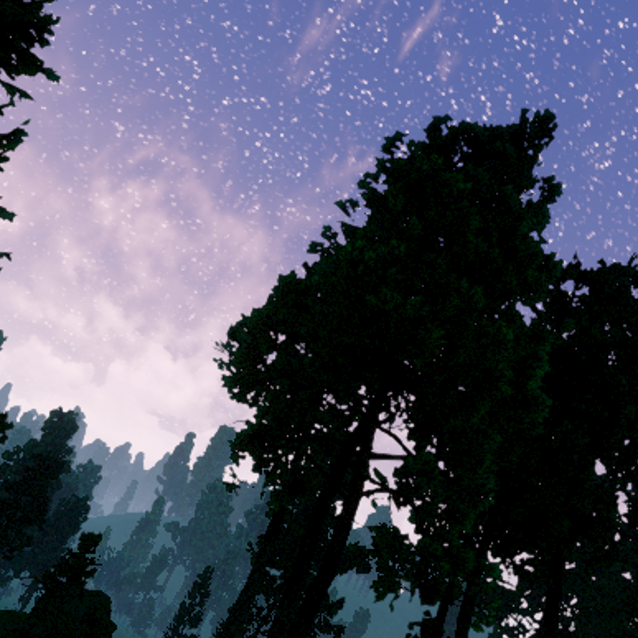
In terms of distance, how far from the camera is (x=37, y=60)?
1078 centimetres

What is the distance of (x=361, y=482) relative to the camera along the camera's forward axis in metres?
13.7

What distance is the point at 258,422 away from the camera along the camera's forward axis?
1583 centimetres

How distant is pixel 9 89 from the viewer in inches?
431

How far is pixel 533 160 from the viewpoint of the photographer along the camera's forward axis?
22970 mm

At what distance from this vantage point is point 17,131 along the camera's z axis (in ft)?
37.1

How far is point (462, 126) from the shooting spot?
746 inches

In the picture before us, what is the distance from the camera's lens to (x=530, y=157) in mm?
23444
